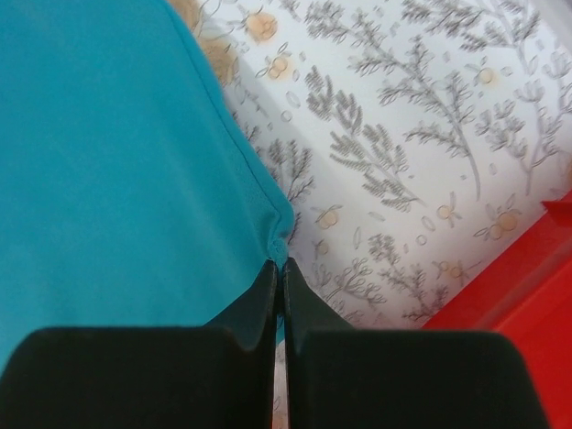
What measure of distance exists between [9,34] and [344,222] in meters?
0.231

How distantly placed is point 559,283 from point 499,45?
0.155 m

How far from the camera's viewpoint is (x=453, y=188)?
23.0 cm

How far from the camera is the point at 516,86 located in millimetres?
228

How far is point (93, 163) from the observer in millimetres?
218

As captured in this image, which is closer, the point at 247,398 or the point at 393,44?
the point at 247,398

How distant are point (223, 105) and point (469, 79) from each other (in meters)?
0.155

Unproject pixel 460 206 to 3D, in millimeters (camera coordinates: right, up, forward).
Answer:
(112, 5, 231)

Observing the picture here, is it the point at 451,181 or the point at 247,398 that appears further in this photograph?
the point at 451,181

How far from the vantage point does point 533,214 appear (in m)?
0.232

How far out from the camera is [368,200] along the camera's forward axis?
0.230m

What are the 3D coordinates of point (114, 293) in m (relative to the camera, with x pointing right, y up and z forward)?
(-0.107, -0.049, 0.222)

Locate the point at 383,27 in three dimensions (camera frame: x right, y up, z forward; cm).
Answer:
(6.1, 11.6, 22.4)

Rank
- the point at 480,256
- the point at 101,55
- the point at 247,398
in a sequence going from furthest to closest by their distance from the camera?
1. the point at 480,256
2. the point at 101,55
3. the point at 247,398

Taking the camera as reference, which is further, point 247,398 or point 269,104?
point 269,104

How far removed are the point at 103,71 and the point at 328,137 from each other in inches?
5.57

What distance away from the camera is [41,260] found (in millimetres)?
221

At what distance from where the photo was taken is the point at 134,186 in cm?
21.8

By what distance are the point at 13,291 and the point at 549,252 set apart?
311 mm

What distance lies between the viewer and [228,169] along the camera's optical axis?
0.212 m

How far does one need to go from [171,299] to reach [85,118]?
0.122m

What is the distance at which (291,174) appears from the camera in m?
0.228

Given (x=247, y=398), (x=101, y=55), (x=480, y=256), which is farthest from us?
(x=480, y=256)
